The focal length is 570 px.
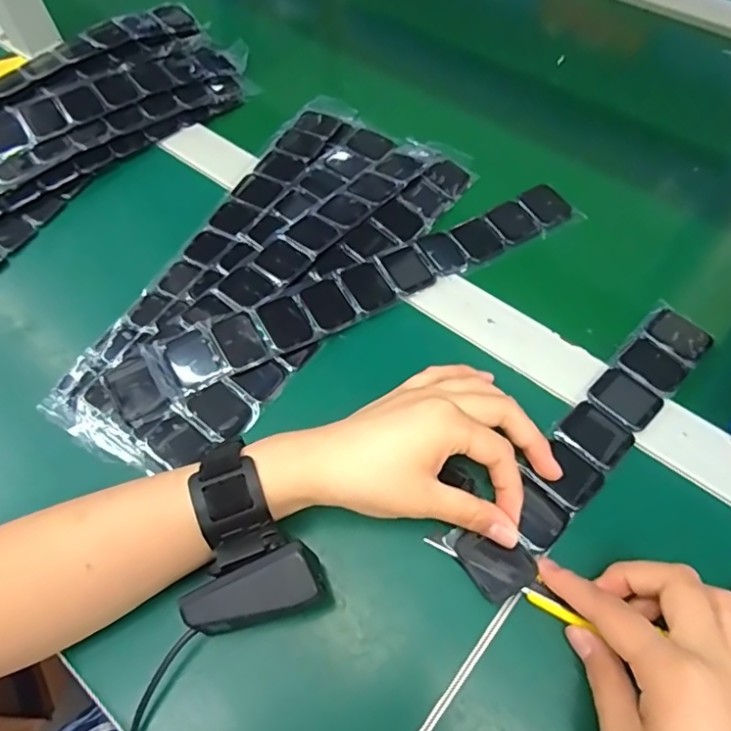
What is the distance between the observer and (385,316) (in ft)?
1.318

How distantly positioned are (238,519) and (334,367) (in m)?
0.138

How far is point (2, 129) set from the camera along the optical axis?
47.7 cm

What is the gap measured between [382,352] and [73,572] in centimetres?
22.7

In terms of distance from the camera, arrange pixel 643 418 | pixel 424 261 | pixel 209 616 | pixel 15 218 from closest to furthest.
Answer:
pixel 209 616 → pixel 643 418 → pixel 424 261 → pixel 15 218

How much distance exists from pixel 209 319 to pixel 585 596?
276mm

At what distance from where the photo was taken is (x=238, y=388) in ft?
1.216

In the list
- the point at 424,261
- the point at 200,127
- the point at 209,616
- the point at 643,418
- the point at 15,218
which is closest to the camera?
the point at 209,616

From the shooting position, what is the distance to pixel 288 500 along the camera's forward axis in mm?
296

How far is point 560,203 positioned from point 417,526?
28.7 centimetres

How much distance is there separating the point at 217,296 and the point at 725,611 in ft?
1.137

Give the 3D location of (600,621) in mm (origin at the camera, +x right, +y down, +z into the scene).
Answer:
(108, 118, 261)

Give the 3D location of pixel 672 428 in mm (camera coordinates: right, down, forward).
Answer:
(189, 39, 348)

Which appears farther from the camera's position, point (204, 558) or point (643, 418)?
point (643, 418)

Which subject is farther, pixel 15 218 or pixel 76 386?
pixel 15 218

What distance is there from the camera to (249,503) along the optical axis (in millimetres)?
287

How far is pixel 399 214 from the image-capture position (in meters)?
0.441

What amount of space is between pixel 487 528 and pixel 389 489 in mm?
59

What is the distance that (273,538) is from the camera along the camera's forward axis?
0.976 ft

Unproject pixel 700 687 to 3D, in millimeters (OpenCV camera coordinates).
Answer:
(133, 128, 225)

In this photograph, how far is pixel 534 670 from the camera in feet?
0.959

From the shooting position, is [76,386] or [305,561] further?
[76,386]

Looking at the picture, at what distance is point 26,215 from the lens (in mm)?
462
